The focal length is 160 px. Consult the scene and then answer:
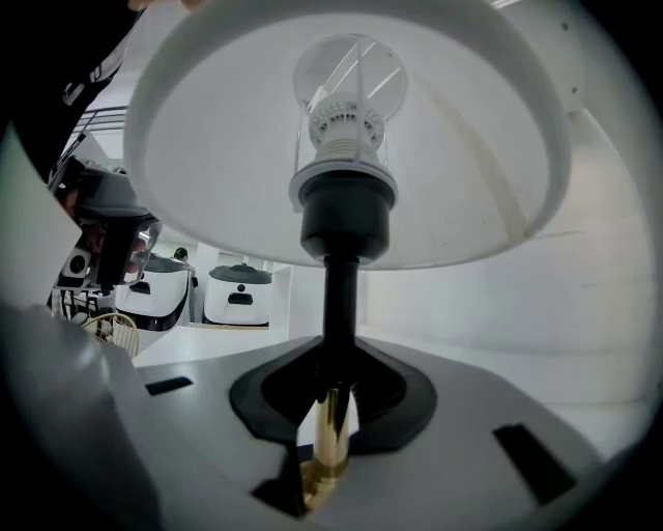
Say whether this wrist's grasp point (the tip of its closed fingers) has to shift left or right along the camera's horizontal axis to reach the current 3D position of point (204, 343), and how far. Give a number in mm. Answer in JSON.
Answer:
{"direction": "left", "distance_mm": 415}

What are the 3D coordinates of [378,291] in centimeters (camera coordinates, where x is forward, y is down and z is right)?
(45.9, 8.8, 12.9)

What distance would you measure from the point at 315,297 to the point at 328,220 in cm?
35.0

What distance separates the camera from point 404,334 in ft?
1.174

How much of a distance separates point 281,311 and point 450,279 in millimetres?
597

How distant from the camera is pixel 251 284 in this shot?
3.435ft

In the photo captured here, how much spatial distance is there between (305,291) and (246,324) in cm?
87.4

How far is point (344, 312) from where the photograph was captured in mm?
85

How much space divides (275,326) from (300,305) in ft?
1.057

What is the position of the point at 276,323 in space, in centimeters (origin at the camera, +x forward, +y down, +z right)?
(61.1, 25.3, -25.0)

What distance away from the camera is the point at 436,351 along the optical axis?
11.11 inches

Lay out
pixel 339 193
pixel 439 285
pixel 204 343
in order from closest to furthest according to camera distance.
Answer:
1. pixel 339 193
2. pixel 439 285
3. pixel 204 343

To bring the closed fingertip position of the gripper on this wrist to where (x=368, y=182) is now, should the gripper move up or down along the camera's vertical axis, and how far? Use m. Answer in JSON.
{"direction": "up", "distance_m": 0.100}

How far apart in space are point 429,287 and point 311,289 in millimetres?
289

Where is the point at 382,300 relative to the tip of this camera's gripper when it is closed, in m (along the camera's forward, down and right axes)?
(0.334, 0.056, 0.144)

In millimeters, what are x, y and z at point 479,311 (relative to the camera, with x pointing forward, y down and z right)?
(230, 93, 273)

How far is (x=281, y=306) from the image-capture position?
61.9 cm

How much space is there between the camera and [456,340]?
254 mm

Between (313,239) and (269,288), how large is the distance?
1164mm

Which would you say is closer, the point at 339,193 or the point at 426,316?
the point at 339,193

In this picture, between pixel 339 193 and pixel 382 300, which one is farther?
pixel 382 300

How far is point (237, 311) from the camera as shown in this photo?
0.968 metres

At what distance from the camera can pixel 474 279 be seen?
0.247m

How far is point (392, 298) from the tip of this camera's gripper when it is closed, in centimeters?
34.8

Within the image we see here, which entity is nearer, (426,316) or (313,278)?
(426,316)

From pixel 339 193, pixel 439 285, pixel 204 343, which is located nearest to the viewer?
pixel 339 193

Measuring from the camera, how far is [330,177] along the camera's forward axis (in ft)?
0.271
